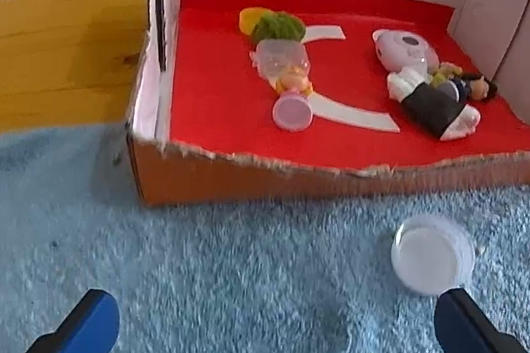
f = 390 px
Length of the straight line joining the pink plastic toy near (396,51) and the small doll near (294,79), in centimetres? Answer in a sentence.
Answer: Measured point to point, the pink plastic toy near (396,51) and the small doll near (294,79) are 9.3cm apart.
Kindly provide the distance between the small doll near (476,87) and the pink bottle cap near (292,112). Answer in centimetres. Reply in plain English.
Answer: Straight-line distance, the small doll near (476,87) to the pink bottle cap near (292,112): 15.1cm.
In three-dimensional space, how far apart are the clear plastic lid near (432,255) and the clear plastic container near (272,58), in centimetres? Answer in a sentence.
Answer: In the real scene, the clear plastic lid near (432,255) and the clear plastic container near (272,58) are separated by 15.5cm, point to point.
